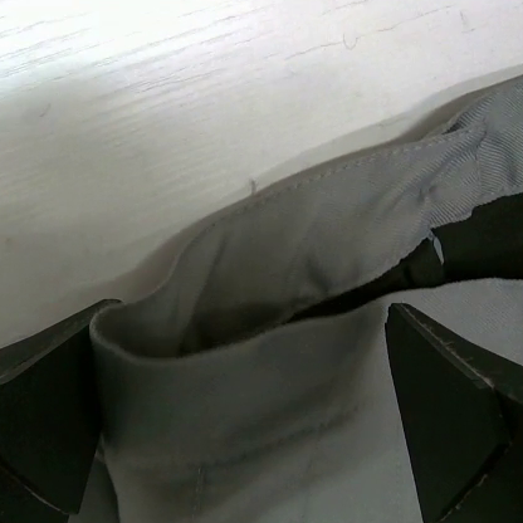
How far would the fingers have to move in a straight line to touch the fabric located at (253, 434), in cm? 3.7 centimeters
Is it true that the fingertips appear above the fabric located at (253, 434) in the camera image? yes
